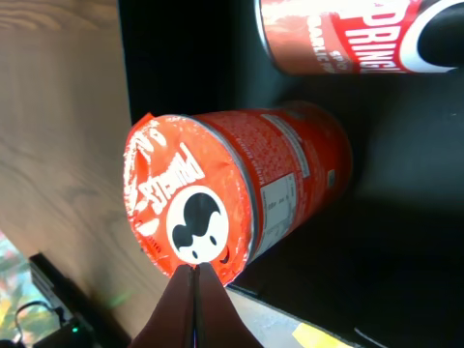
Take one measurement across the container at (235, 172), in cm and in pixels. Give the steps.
True span ≈ 11.1 cm
Edge pixels: (125, 205), (346, 185)
Span in the image = √((346 − 125)² + (205 − 185)²) = 222 px
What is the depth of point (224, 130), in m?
0.11
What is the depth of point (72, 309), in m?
0.46
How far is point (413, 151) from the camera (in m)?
0.15
